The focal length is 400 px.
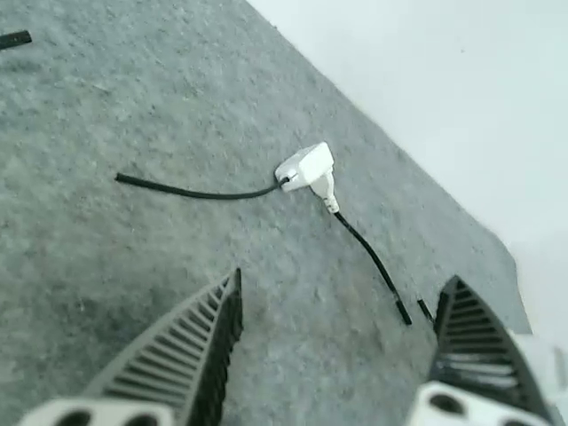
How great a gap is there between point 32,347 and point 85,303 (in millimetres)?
26

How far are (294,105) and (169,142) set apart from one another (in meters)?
0.169

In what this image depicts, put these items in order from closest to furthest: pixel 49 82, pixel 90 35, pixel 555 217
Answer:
pixel 49 82 → pixel 90 35 → pixel 555 217

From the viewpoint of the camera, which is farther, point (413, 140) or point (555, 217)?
point (555, 217)

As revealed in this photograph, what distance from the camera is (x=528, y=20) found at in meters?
0.411

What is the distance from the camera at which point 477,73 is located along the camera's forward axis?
0.460 meters

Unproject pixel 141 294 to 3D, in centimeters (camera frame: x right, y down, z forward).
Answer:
(-6.8, 3.9, 19.3)

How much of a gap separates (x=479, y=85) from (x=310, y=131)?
0.769 feet

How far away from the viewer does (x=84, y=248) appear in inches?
7.18

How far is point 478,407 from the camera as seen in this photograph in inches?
2.66

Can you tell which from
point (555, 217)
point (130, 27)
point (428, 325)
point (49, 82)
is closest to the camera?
point (49, 82)

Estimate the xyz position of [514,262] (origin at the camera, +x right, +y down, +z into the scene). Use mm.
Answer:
(417, 87, 722)

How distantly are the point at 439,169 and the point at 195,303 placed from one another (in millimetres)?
548

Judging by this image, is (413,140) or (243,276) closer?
(243,276)

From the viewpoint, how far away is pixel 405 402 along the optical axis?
0.310 meters

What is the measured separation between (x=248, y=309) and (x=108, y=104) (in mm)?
142

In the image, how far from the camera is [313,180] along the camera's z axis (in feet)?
1.007

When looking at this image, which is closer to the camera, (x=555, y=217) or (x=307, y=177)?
(x=307, y=177)

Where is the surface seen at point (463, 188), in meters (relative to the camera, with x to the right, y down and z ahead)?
(0.276, -0.038, 0.611)

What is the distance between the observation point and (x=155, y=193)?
0.223 meters

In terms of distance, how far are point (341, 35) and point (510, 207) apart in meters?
0.409

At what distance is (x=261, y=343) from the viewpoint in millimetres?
232

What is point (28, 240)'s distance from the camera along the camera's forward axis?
16.7 centimetres
